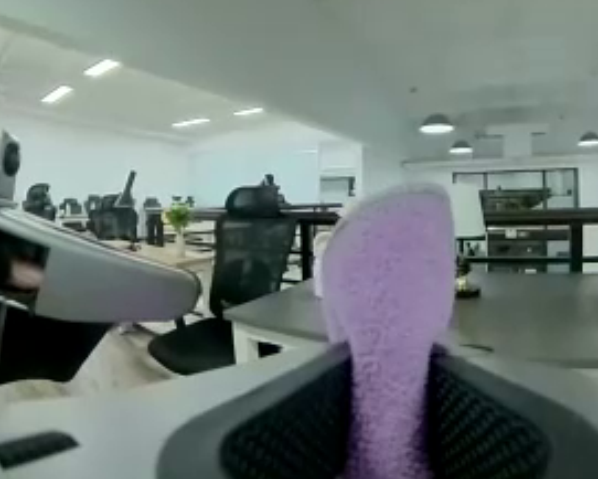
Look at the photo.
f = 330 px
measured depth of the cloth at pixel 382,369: 98 mm.
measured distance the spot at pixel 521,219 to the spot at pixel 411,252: 1487 mm.
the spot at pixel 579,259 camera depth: 1136 mm.
